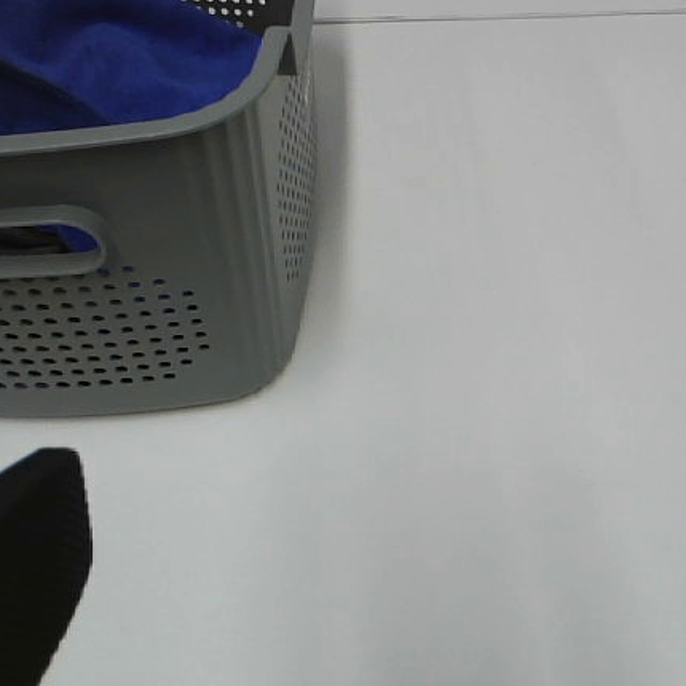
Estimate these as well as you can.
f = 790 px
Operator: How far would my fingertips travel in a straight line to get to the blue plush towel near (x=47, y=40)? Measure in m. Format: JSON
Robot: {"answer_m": 0.45}
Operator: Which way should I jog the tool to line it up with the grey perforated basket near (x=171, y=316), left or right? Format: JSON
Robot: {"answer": "left"}
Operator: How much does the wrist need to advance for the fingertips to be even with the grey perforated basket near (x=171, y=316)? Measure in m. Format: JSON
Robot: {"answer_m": 0.22}
